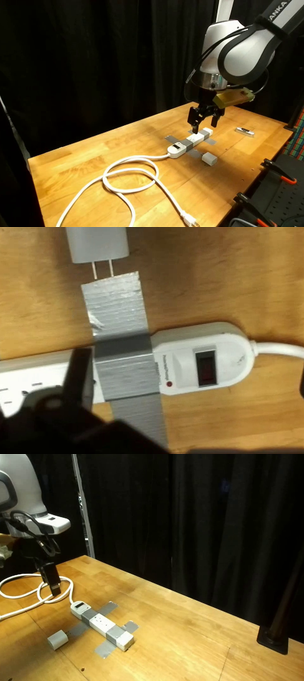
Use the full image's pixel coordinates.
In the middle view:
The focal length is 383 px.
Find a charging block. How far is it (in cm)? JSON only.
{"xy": [96, 229], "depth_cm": 25.6}
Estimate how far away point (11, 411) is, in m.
0.322
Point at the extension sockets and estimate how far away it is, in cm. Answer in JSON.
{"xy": [30, 375], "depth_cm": 30.7}
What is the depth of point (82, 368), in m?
0.137
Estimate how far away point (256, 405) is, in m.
0.361
